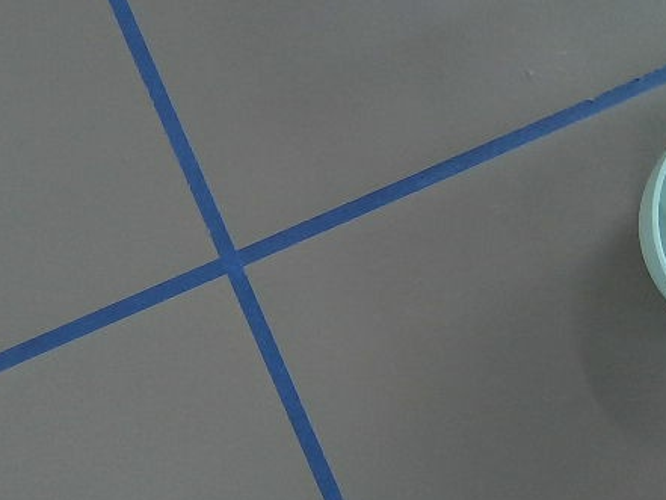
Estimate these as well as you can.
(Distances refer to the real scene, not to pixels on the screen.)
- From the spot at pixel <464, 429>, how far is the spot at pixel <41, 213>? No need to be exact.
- about 11 in
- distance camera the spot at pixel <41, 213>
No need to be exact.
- about 16 in
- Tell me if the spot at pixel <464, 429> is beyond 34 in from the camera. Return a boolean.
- false
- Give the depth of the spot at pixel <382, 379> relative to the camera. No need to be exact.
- about 16 in
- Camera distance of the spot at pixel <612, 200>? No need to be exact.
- about 17 in
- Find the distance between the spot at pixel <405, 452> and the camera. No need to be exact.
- about 16 in
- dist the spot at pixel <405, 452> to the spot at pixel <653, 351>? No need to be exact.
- about 6 in
